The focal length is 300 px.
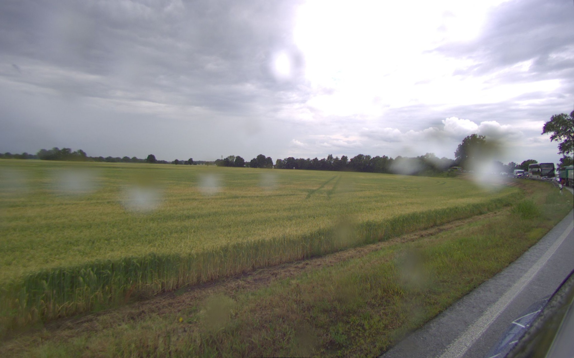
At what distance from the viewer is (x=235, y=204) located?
15.9m

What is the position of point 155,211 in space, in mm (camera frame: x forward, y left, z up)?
(12506, 5396, -1465)

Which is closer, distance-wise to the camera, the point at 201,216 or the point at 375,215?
the point at 201,216

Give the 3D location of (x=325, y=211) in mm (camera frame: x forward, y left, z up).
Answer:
(13637, -1942, -1603)

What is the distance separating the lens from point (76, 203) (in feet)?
49.5

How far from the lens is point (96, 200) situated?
1576 cm

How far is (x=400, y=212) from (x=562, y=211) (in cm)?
676

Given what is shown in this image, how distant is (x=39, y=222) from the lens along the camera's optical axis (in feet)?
30.5

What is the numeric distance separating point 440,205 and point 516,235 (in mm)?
9563

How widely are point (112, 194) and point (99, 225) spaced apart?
39.8ft

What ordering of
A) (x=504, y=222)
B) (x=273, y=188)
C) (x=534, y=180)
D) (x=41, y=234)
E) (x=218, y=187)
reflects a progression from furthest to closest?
1. (x=534, y=180)
2. (x=273, y=188)
3. (x=218, y=187)
4. (x=504, y=222)
5. (x=41, y=234)

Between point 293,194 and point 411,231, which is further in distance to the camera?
point 293,194

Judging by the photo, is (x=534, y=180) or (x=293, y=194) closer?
(x=293, y=194)

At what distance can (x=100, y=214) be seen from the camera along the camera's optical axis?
11389mm

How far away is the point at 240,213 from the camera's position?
12468 mm

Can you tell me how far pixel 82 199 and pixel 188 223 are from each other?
10.8 m

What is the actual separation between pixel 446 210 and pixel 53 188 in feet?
89.7

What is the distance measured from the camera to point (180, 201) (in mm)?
16899

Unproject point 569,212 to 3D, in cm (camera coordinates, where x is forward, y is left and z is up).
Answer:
(1233, -1187, -147)

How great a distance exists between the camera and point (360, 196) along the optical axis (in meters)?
23.4

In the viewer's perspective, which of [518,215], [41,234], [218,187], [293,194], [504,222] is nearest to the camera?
[41,234]

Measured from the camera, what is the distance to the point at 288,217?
11658 millimetres

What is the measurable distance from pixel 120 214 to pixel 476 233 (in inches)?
487
